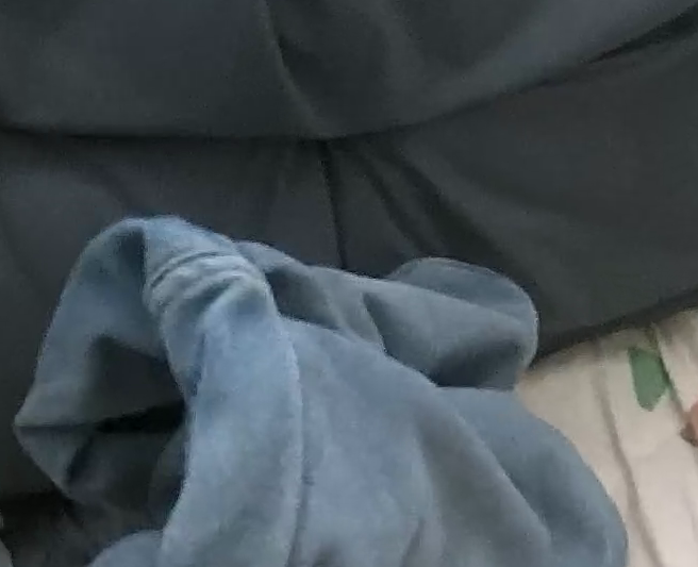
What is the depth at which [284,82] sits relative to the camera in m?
0.373

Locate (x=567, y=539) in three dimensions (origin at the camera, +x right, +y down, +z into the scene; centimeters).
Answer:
(11.1, 12.1, 35.8)

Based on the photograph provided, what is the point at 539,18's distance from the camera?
16.38 inches

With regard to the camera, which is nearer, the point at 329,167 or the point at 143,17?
the point at 143,17

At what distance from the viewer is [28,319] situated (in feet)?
1.171

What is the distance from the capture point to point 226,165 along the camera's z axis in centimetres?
38.8

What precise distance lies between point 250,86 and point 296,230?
84 millimetres

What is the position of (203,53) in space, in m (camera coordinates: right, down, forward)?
(-0.064, -0.109, 0.350)

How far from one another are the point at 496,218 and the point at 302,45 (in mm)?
164

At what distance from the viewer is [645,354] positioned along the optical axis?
0.580 metres

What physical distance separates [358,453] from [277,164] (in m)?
0.230

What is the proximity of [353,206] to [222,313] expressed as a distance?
0.241 m

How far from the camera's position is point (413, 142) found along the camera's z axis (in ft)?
1.394

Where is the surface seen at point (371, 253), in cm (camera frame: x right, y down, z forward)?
(1.3, -1.7, 44.0)

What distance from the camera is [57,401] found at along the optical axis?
26.8 centimetres

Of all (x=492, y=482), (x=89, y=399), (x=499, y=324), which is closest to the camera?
(x=89, y=399)

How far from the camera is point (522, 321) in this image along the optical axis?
1.321ft

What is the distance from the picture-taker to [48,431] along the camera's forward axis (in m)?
0.277

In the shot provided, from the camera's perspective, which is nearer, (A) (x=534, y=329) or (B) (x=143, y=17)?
(B) (x=143, y=17)

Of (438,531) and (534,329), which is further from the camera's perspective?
(534,329)

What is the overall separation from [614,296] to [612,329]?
50 mm

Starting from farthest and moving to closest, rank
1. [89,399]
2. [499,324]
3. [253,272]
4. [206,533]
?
[499,324] > [89,399] > [253,272] > [206,533]

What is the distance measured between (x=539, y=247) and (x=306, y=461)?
0.342 meters
